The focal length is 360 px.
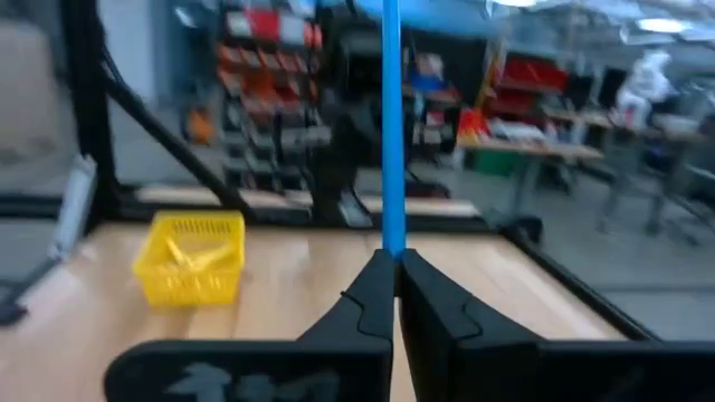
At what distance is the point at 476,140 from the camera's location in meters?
2.454

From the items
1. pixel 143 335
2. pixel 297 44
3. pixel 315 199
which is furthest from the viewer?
pixel 297 44

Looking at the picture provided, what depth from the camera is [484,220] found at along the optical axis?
0.748m

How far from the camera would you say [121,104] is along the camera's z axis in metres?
0.511

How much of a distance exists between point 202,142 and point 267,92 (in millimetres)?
1479

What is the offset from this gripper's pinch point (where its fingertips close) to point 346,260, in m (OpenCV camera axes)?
(-0.030, 0.072, 0.449)

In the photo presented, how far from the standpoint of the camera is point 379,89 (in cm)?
36.5

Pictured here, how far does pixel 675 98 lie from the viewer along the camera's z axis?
3129mm

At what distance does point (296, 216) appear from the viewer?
64.8 centimetres

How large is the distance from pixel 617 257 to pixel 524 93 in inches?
80.44

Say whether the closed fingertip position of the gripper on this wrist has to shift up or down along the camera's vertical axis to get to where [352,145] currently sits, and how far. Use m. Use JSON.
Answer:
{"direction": "up", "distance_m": 0.071}

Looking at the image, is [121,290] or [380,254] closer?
[380,254]

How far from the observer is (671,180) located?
330.7 cm

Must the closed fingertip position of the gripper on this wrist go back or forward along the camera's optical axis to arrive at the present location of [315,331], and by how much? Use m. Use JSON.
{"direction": "back", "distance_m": 0.048}

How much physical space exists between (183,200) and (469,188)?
137.93 inches

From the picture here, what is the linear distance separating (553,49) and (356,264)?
4.538 meters

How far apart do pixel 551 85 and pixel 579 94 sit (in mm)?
317

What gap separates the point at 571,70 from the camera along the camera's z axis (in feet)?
13.021

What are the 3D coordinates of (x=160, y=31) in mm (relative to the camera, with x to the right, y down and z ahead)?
(-2318, -1985, 4155)

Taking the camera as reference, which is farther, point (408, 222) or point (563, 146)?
point (563, 146)

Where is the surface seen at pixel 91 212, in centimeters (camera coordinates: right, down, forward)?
(-41.2, 1.6, 54.7)

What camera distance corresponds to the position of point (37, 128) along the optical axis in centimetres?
312.6

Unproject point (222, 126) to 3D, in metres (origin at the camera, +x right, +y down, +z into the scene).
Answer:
(-0.846, -0.469, 2.226)

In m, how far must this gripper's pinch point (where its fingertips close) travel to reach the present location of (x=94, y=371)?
0.346

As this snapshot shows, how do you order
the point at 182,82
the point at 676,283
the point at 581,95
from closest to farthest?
the point at 676,283 → the point at 581,95 → the point at 182,82

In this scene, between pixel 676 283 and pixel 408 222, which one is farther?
pixel 676 283

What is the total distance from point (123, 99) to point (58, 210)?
20.9cm
